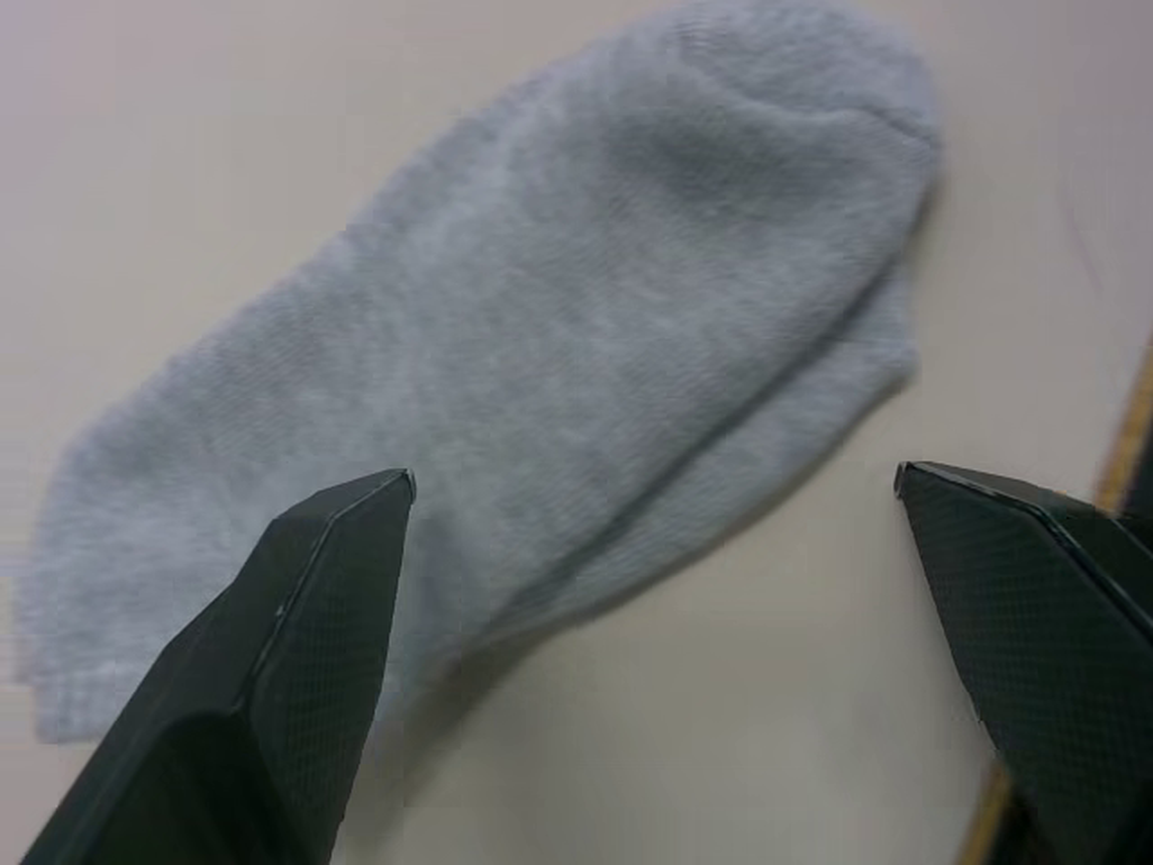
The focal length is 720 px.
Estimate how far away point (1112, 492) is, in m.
0.10
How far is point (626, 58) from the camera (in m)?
0.11
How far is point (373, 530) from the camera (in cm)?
8.4
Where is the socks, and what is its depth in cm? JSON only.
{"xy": [521, 363], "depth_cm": 11.4}
